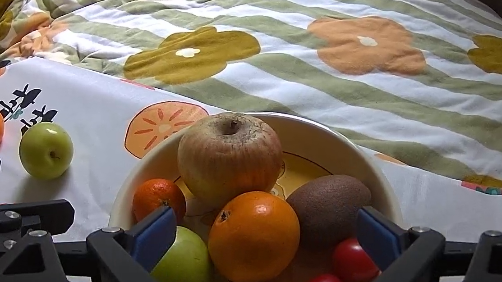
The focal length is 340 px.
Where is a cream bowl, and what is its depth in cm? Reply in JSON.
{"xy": [347, 160], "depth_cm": 25.3}
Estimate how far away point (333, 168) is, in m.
0.26
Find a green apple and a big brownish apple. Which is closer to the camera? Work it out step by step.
Green apple: at (185, 263), depth ≈ 17.3 cm
Big brownish apple: at (230, 159), depth ≈ 21.0 cm
Depths: 17.3 < 21.0
Closer: green apple
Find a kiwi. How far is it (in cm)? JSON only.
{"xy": [329, 211], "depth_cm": 20.8}
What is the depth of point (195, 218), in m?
0.24
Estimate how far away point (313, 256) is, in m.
0.22
